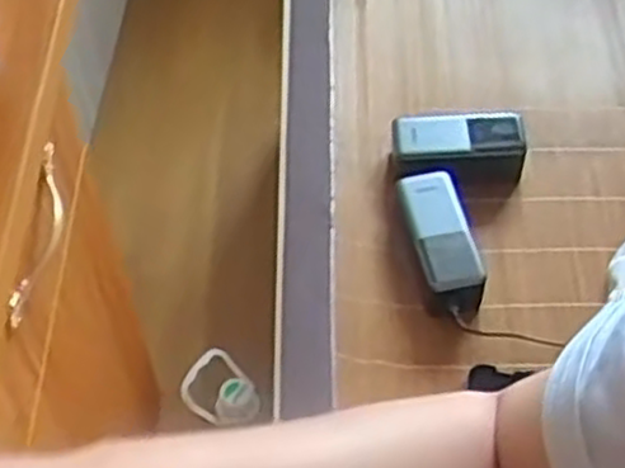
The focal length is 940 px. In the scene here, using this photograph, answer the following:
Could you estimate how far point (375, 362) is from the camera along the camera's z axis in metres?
0.810

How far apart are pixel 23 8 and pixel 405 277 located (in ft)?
1.376

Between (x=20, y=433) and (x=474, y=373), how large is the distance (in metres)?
0.380

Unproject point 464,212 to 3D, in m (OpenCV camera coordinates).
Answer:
(0.141, -0.020, 0.865)

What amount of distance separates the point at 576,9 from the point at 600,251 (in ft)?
1.216

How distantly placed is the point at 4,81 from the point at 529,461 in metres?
0.354

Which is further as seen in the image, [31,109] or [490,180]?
[490,180]

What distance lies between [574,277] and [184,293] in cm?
86.7

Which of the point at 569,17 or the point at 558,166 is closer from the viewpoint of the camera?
the point at 558,166

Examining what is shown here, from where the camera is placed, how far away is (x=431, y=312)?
841mm

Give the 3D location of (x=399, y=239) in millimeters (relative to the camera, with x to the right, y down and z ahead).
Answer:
(81, 5, 873)

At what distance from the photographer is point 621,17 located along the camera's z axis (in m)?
1.106

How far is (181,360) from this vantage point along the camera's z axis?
1.341 metres

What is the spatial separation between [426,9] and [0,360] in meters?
0.659

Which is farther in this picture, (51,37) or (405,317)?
(405,317)

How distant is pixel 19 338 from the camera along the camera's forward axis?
0.582 metres

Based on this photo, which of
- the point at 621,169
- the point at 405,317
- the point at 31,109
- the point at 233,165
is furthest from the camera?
the point at 233,165

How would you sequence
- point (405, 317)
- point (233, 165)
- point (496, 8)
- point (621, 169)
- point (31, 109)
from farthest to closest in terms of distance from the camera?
point (233, 165) → point (496, 8) → point (621, 169) → point (405, 317) → point (31, 109)

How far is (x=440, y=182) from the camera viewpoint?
870 millimetres

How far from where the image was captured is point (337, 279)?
841 millimetres

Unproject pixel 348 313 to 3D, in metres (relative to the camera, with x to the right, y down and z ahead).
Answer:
(0.032, 0.071, 0.828)

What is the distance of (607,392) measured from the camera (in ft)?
1.214

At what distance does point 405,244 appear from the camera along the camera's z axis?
87.1cm
